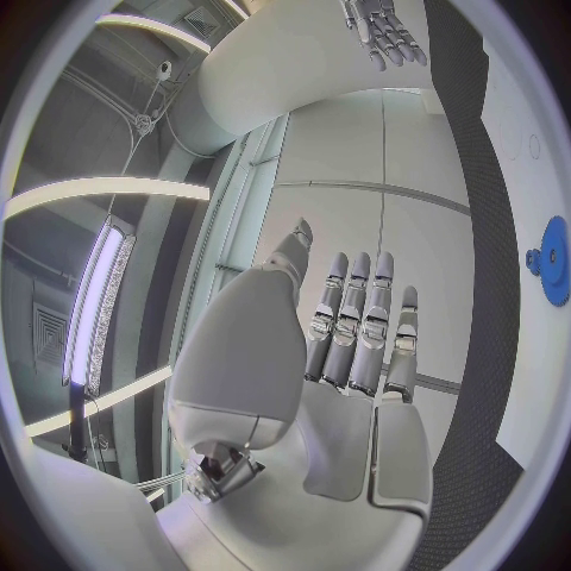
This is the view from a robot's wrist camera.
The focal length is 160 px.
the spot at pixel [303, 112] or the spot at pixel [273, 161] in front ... the spot at pixel [303, 112]
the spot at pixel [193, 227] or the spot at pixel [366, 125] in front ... the spot at pixel [366, 125]
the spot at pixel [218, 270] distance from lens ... 1.83 meters
